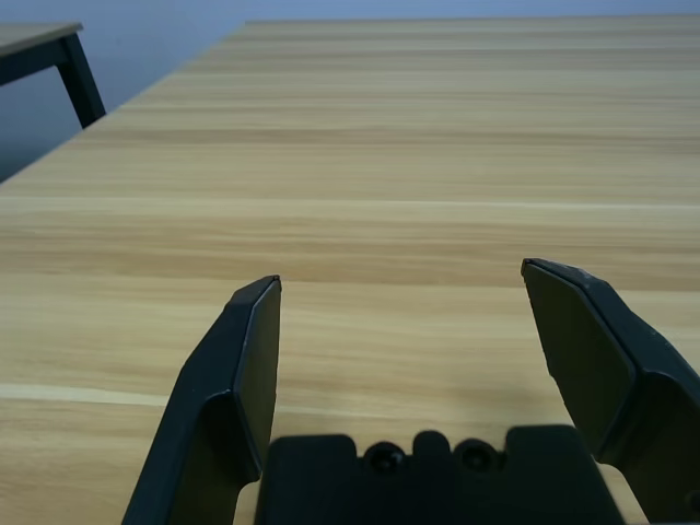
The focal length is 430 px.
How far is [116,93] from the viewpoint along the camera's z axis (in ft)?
3.523

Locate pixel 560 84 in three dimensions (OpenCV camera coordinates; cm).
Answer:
(24.8, -21.2, 50.6)

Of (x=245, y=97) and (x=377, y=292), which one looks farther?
(x=245, y=97)

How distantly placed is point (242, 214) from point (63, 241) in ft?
0.369

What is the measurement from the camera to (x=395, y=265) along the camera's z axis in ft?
0.803

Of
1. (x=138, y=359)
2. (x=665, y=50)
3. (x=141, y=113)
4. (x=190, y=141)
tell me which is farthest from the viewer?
(x=665, y=50)

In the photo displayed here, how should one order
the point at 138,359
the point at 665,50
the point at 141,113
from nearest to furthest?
the point at 138,359 < the point at 141,113 < the point at 665,50

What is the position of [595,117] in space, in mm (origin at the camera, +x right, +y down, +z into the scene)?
(245, -147, 429)

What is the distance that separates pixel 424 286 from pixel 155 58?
1.048 metres

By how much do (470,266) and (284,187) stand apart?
15.4 centimetres

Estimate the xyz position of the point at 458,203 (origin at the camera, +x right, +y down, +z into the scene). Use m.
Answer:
(0.076, -0.042, 0.300)

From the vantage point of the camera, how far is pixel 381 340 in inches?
7.80

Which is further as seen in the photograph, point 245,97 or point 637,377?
point 245,97

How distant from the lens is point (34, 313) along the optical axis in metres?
0.217

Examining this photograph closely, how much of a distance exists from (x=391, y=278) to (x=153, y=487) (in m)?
0.181

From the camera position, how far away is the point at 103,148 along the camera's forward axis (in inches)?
15.83

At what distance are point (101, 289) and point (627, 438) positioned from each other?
0.241 metres

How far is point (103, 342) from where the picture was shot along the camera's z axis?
0.650 ft

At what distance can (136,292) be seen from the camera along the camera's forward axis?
0.228m

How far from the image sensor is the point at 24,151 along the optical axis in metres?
1.241

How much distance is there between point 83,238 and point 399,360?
21.8cm

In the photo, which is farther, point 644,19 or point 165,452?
point 644,19

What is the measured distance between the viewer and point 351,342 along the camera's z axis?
19.7 cm
